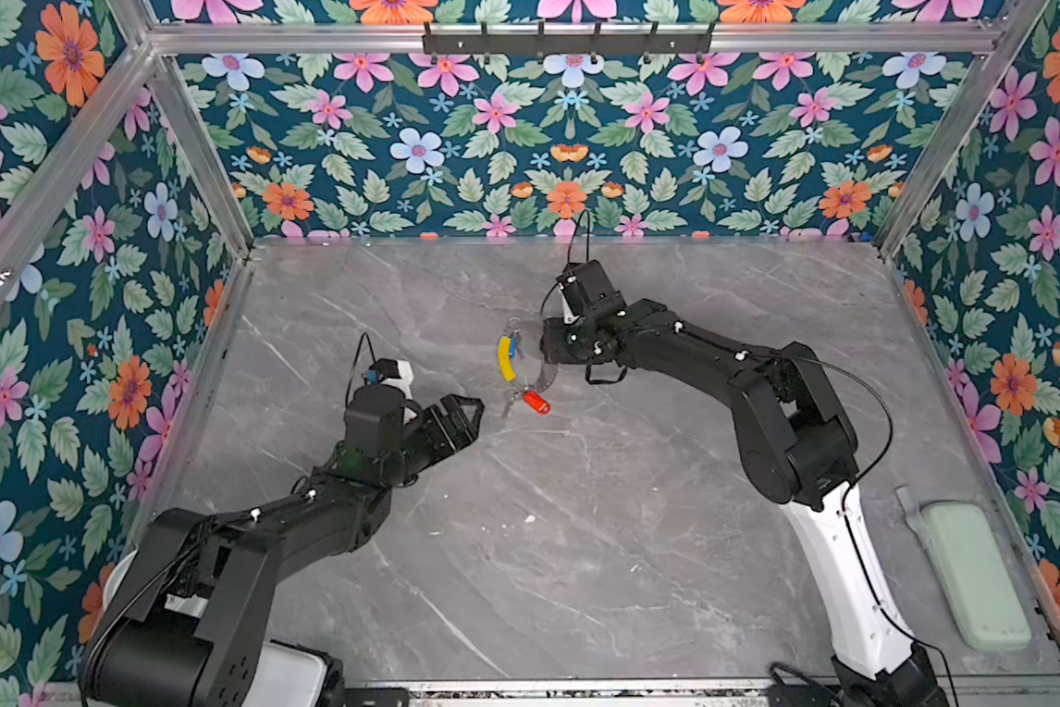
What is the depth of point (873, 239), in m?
1.254
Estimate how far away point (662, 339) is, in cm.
74.5
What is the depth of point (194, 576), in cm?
49.5
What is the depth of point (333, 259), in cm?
121.2
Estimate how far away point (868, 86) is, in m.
1.036
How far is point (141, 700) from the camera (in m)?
0.431
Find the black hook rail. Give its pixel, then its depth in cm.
(597, 44), 93.4 cm
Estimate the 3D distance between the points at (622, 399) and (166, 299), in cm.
71.7
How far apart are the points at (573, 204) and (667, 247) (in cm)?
18.6
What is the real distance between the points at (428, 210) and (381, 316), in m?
0.217
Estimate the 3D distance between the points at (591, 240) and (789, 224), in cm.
36.5
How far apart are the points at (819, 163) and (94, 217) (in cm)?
109.5
